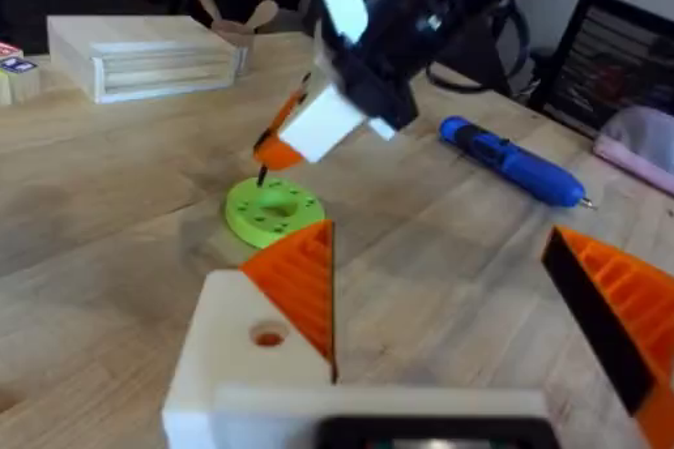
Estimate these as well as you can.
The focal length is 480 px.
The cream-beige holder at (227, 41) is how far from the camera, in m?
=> It's roughly 0.646 meters from the lens.
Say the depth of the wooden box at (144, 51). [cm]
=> Somewhere near 55.9 centimeters.
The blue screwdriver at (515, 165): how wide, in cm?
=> I'd estimate 4.6 centimeters.
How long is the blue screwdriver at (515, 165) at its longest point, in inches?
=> Roughly 9.2 inches.
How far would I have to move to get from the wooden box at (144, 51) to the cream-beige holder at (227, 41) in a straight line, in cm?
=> About 12.6 centimeters.
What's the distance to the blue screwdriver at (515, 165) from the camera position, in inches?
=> The camera is 24.6 inches from the blue screwdriver at (515, 165).
